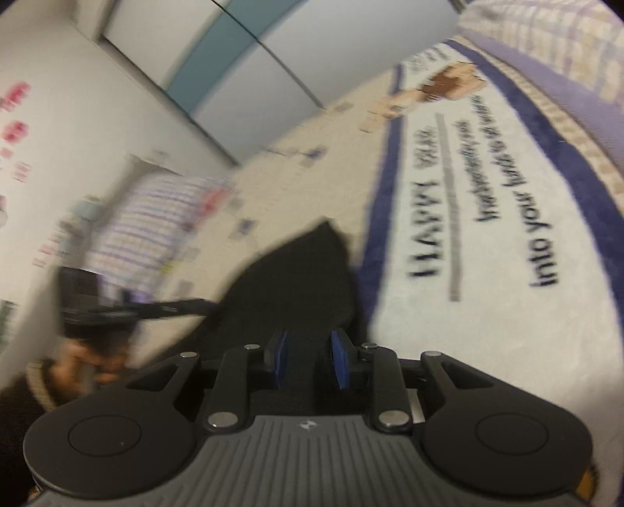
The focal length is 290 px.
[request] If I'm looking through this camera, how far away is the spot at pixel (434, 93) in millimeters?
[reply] About 386 millimetres from the camera.
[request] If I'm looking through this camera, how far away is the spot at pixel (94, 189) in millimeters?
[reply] About 1180 millimetres from the camera.
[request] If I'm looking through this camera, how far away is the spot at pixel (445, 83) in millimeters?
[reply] About 379 millimetres from the camera.
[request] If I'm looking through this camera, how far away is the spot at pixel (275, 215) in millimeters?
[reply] About 509 millimetres from the camera.
